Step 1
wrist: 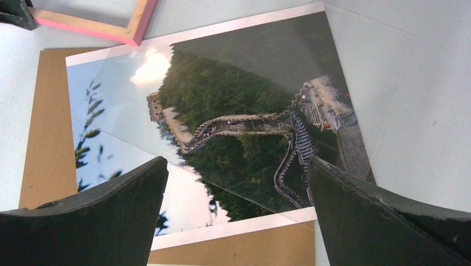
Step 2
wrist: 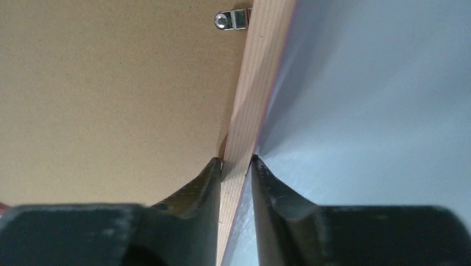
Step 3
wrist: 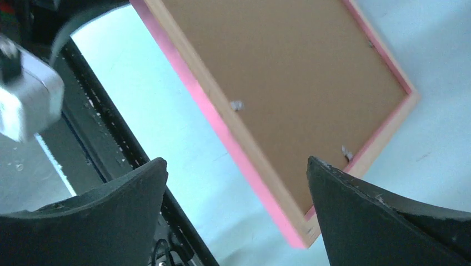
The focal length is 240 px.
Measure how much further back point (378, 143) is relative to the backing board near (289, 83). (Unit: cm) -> approx. 4.4 centimetres
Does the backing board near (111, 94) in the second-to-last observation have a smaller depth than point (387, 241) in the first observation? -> no
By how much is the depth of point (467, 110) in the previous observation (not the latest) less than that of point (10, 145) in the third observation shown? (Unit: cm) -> 34.4 centimetres
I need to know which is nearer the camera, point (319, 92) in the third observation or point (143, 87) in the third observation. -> point (319, 92) in the third observation
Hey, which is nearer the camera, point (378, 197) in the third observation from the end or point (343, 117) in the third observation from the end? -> point (378, 197) in the third observation from the end
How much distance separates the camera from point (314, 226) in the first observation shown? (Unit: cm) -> approx. 30.2 centimetres
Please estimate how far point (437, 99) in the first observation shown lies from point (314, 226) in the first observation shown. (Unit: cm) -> approx. 23.8 centimetres
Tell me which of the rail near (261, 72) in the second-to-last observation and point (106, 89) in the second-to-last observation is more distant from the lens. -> point (106, 89) in the second-to-last observation
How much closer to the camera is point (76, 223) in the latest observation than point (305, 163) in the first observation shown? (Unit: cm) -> 24.9 centimetres
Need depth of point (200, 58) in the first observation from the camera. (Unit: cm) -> approx. 34.6 centimetres
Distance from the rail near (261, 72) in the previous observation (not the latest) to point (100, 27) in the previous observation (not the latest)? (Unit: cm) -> approx. 9.8 centimetres
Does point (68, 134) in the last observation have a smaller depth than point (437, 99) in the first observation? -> no
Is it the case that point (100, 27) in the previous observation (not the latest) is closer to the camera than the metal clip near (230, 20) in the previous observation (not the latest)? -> no
